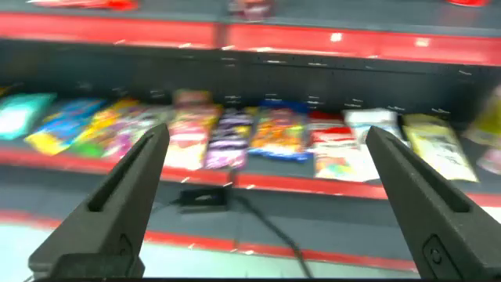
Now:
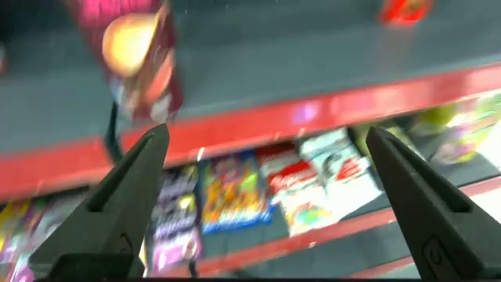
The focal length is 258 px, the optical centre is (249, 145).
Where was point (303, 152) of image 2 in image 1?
[348, 120]
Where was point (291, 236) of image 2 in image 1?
[317, 178]
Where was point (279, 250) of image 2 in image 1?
[305, 187]
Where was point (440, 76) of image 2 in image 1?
[467, 38]
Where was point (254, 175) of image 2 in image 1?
[301, 126]
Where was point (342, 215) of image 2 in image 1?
[367, 178]
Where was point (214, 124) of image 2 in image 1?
[285, 32]
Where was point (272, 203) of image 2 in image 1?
[308, 149]
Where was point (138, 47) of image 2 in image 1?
out of view
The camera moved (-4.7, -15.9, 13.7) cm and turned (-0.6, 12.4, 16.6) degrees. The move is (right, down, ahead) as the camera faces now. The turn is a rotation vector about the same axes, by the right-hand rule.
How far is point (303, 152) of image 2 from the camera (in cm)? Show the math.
In image 1: (348, 120)
Lens distortion: small
Without the rotation = (348, 120) rotated by (0.6, -12.4, -16.6) degrees = (278, 101)
Parallax in y = 101 - 152 = -51 px
Pixels from centre = 101 - 145 = -44 px
Depth = (focal length * move down - pixels from centre * move ahead) / parallax = (258 * (-15.9) - (-44) * 13.7) / (-51) = (-4102.2 - (-602.8)) / (-51) = -3499.4 / (-51) = 68.6 cm
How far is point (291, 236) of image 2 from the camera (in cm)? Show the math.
In image 1: (317, 178)
Lens distortion: small
Without the rotation = (317, 178) rotated by (0.6, -12.4, -16.6) degrees = (266, 162)
Parallax in y = 162 - 236 = -74 px
Pixels from centre = 162 - 145 = 17 px
Depth = (focal length * move down - pixels from centre * move ahead) / parallax = (258 * (-15.9) - 17 * 13.7) / (-74) = (-4102.2 - 232.9) / (-74) = -4335.1 / (-74) = 58.6 cm
